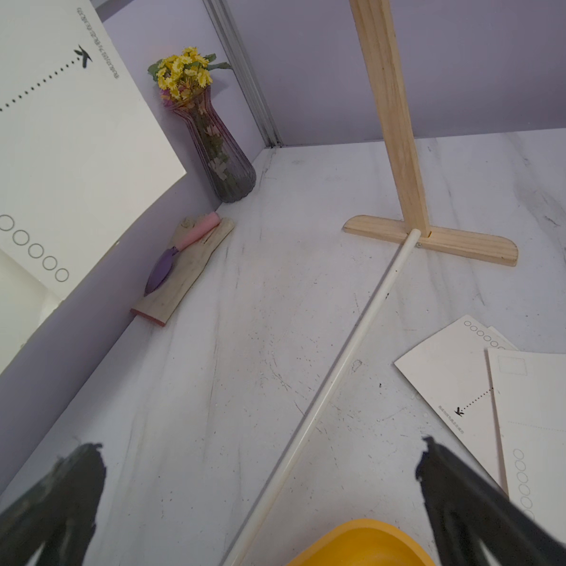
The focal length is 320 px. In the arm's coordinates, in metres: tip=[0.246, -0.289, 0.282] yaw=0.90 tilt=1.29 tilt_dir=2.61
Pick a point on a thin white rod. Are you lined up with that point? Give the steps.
Thin white rod: at (246, 536)
Going straight down, the gripper lands at: (389, 558)
Offset right in the image ≈ -0.130 m
Offset up in the image ≈ 0.023 m
Image right, in the arm's axes = (cos(yaw), sin(yaw)) = (cos(0.90), sin(0.90)) = (0.622, 0.783)
Image up, in the arm's axes = (-sin(yaw), cos(yaw)) = (-0.783, 0.622)
Move = offset right · image right + offset up · image up = -0.130 · (0.622, 0.783) + 0.023 · (-0.783, 0.622) = (-0.099, -0.087) m
New position = tip + move = (0.246, -0.289) + (-0.099, -0.087) = (0.147, -0.376) m
Distance to move = √((-0.099)² + (-0.087)²) = 0.132 m
Lined up (within 0.02 m)? 0.132 ≥ 0.02, so no
